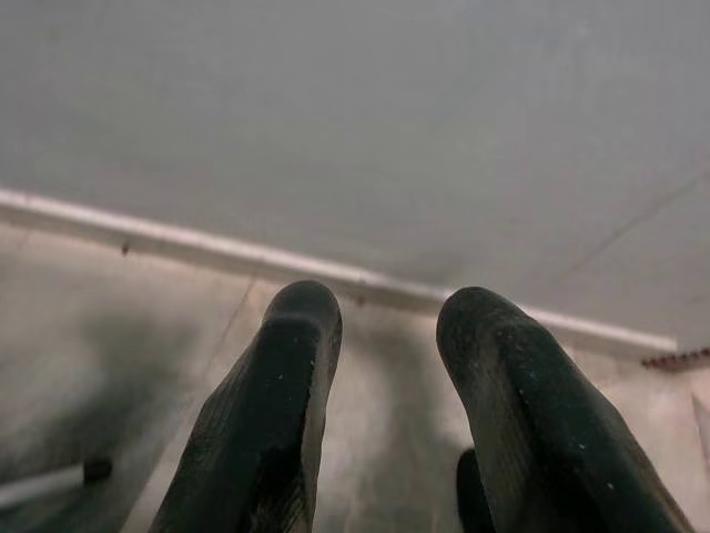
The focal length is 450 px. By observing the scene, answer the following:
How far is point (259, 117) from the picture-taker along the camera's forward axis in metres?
0.397

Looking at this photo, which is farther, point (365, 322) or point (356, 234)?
point (365, 322)

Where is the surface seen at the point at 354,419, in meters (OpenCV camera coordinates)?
(-0.007, 0.230, 0.678)

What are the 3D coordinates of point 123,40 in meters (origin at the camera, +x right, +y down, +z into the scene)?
(-0.181, -0.173, 0.344)

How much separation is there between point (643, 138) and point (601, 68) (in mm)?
81

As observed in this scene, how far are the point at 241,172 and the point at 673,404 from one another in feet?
2.625

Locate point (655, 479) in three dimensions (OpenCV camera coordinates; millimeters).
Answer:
(39, 28, 59)

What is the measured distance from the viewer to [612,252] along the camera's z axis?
0.500 m

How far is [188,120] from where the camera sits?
0.419 metres

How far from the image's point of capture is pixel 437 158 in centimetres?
40.5

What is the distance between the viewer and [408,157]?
1.347 ft

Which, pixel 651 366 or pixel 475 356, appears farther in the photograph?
pixel 651 366

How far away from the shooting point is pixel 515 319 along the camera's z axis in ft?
0.269

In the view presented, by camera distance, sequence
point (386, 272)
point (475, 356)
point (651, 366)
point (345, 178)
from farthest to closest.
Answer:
point (651, 366), point (386, 272), point (345, 178), point (475, 356)

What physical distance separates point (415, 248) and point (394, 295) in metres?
0.149

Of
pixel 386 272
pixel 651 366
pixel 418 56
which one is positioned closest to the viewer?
pixel 418 56

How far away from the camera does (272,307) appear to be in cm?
9.1

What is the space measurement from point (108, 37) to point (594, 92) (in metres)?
0.361

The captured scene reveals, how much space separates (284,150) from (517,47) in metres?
0.229

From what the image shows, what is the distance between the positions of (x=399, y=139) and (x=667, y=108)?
7.68 inches

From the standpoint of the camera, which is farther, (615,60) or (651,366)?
(651,366)

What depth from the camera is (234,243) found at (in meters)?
0.666

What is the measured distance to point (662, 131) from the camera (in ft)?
1.082
